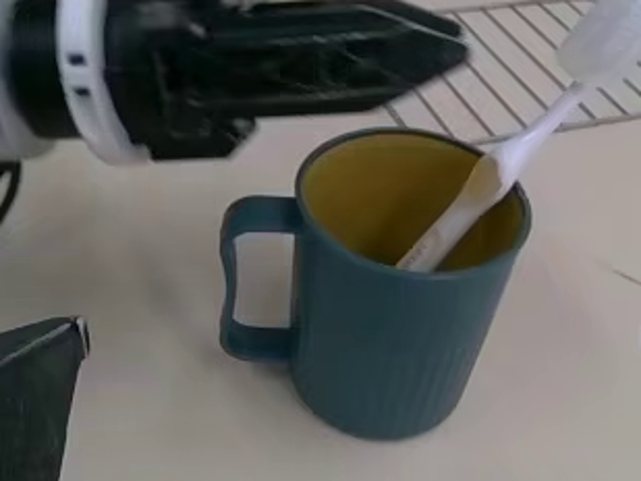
Estimate the camera's range to the spot at column 5, row 90.
(a) 5.5 cm
(b) 26.3 cm
(c) 12.1 cm
(d) 2.5 cm
Answer: (b)
How far away does the spot at column 245, row 108 sit from the point where this was shot?
(a) 16.6 cm
(b) 25.4 cm
(c) 39.0 cm
Answer: (b)
Can you tell how far the spot at column 600, row 19 is from the camera?
(a) 54.7 cm
(b) 26.4 cm
(c) 38.0 cm
(d) 18.3 cm
Answer: (b)
What's the depth to the spot at column 223, row 125?
(a) 14.0 cm
(b) 26.3 cm
(c) 49.3 cm
(d) 92.5 cm
Answer: (b)
How far does the camera sit from the spot at column 258, row 86?
(a) 35.8 cm
(b) 17.3 cm
(c) 24.9 cm
(d) 12.0 cm
Answer: (c)
How far into the scene is the spot at column 368, row 409, counting from the camera?
(a) 13.9 cm
(b) 30.0 cm
Answer: (b)
